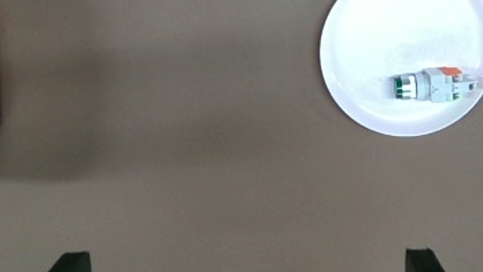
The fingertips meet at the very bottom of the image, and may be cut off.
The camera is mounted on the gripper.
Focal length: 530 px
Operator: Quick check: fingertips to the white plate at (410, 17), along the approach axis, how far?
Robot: Still 41.0 cm.
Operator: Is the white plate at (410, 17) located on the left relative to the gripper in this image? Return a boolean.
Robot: False
